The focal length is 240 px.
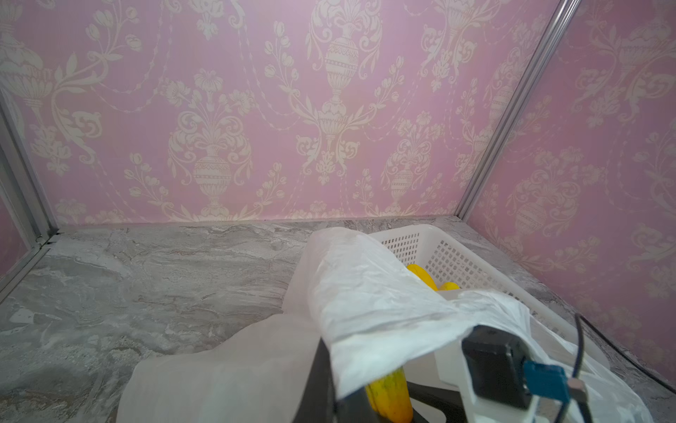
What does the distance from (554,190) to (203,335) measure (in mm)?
929

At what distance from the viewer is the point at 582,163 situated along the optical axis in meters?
0.632

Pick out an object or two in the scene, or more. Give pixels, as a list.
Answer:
- long green-to-yellow fruit [389,396]

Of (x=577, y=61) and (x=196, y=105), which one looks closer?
(x=196, y=105)

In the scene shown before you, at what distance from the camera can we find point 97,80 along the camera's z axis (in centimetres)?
42.8

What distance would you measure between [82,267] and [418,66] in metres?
0.821

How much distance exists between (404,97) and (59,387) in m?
0.792

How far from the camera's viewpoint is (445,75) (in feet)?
2.128

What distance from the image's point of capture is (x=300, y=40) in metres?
0.501

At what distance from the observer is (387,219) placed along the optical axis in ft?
2.598

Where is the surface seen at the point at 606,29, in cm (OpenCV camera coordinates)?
(67.4, -41.3, 58.7)

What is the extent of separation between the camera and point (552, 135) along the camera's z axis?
2.266 feet

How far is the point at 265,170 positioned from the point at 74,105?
36.0 cm

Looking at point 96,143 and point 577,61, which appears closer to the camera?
point 96,143

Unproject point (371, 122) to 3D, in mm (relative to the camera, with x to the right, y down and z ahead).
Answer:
(99, -216, 645)

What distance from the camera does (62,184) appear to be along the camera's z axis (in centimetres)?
48.4

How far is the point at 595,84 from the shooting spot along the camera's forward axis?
60.7 cm

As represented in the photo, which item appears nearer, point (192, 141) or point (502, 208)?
point (192, 141)
